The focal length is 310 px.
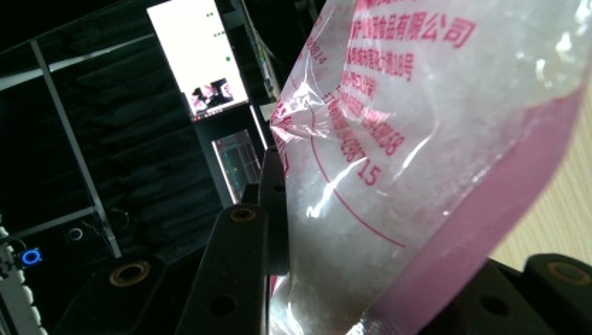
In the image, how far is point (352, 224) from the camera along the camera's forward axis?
0.071 metres

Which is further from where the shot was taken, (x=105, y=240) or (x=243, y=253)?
(x=105, y=240)

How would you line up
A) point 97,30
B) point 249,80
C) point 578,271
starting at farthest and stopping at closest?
1. point 97,30
2. point 249,80
3. point 578,271

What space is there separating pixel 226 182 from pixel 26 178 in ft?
5.809

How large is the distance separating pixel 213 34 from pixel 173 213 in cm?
141.3

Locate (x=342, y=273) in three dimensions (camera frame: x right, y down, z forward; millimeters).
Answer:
(11, 25, 73)

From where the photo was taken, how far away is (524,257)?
34.0 cm

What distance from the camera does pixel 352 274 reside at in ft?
0.232

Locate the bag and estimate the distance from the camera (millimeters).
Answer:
[420,162], 60 millimeters

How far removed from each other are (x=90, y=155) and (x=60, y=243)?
0.761m

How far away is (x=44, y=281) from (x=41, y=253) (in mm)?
237

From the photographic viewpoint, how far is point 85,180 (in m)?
2.367

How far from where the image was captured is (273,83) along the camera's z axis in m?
1.311

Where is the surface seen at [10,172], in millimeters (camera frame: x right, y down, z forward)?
(-2231, 39, 2396)

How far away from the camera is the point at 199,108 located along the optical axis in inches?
67.96

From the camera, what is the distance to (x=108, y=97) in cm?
230.8

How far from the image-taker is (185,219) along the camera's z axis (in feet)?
7.916

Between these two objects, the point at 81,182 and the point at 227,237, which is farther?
the point at 81,182
